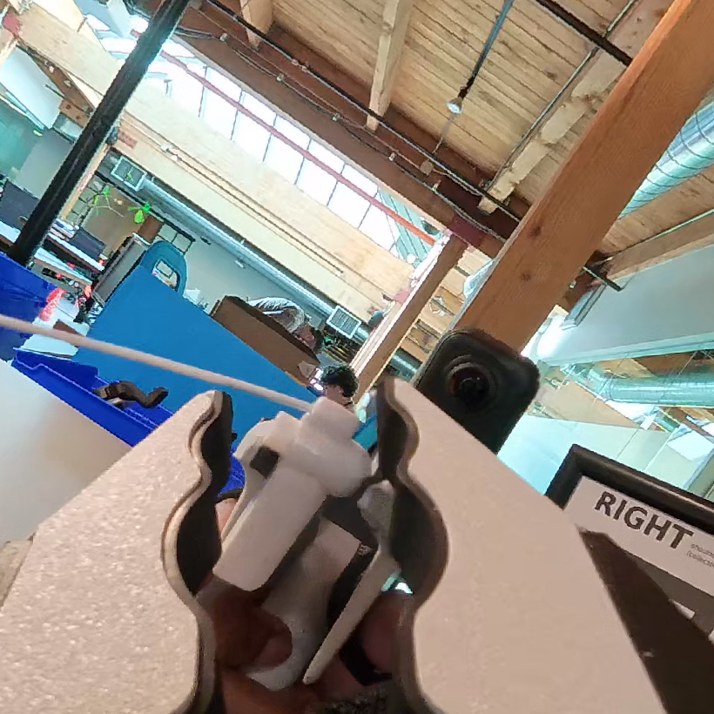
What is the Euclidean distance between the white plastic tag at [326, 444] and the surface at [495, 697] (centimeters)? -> 8.4 cm
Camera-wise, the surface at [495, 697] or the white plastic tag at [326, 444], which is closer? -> the surface at [495, 697]
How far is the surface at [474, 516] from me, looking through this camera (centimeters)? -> 9.5 cm
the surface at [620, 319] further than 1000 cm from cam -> no
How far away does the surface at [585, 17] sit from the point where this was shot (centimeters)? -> 415.7 cm
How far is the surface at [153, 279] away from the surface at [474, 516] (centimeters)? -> 94.4 cm
